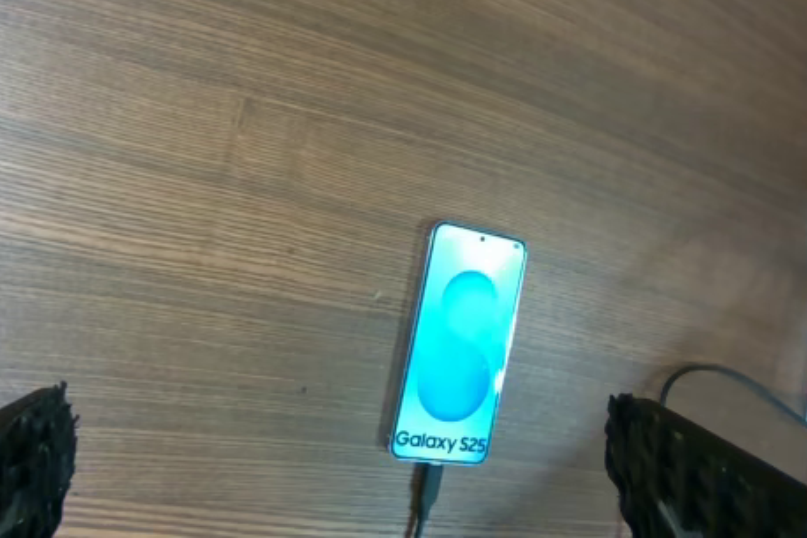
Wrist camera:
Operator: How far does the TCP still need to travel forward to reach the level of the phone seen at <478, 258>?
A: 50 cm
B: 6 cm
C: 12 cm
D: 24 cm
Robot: D
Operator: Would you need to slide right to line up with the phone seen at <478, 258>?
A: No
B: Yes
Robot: B
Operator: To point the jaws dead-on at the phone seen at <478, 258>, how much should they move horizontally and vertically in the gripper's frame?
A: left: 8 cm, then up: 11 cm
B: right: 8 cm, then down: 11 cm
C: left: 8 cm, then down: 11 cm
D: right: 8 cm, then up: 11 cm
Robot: B
